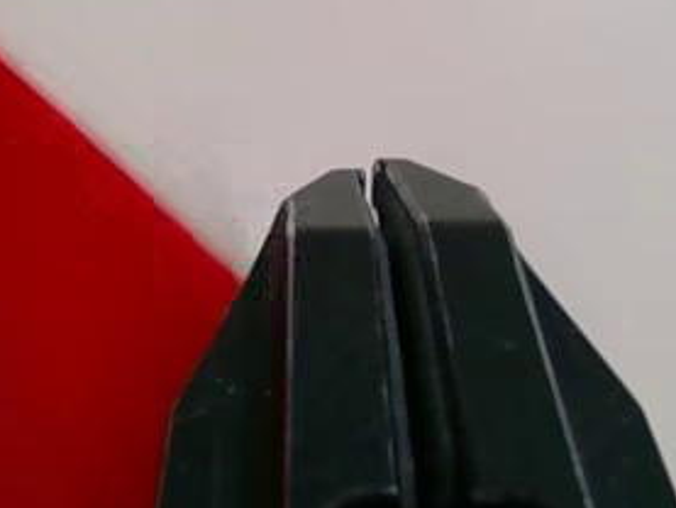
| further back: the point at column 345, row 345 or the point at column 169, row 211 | The point at column 169, row 211 |
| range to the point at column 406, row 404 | 7 cm |
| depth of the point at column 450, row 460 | 6 cm |
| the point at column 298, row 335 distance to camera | 6 cm |
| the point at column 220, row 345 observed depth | 7 cm |
